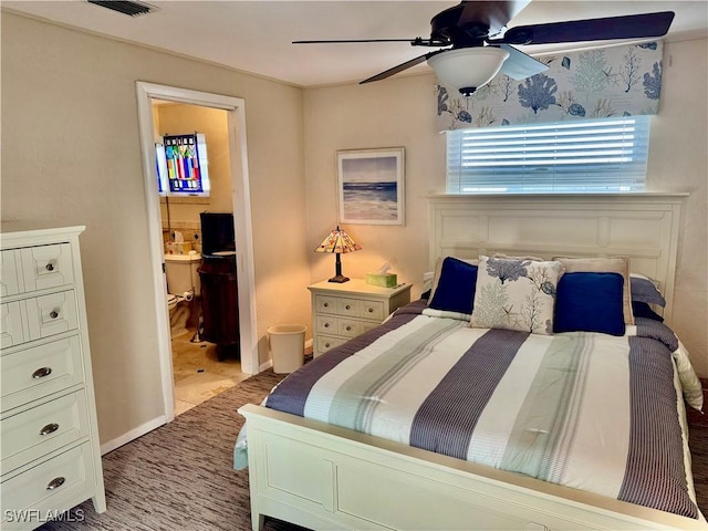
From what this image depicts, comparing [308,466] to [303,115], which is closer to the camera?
[308,466]

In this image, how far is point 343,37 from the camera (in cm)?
275

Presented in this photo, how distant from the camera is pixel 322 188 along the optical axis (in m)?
4.34

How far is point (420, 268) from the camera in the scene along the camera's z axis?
397cm

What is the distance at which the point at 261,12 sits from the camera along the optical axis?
2.32 meters

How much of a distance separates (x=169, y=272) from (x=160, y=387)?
1949 mm

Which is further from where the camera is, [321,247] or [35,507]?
[321,247]

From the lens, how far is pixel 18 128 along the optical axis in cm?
232

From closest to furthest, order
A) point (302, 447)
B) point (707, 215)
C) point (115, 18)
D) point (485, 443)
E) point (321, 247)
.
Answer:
point (485, 443), point (302, 447), point (115, 18), point (707, 215), point (321, 247)

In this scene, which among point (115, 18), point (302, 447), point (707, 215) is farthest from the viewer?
point (707, 215)

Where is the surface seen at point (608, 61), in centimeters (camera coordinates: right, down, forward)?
(162, -130, 306)

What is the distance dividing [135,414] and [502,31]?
288cm

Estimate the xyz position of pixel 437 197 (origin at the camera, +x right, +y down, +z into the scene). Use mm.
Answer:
(650, -530, 3746)

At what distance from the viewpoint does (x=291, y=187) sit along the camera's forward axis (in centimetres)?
422

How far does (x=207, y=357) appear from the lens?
14.1 feet

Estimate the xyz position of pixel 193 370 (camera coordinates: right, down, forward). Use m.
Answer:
(-1.35, 0.88, 4.04)

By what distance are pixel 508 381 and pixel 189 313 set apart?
12.5ft

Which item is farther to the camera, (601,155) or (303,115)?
(303,115)

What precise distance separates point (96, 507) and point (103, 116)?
204 centimetres

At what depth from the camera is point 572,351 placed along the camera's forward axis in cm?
239

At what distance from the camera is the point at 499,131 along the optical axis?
140 inches

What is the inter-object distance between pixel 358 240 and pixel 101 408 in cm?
234

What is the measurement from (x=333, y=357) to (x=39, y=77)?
201 cm
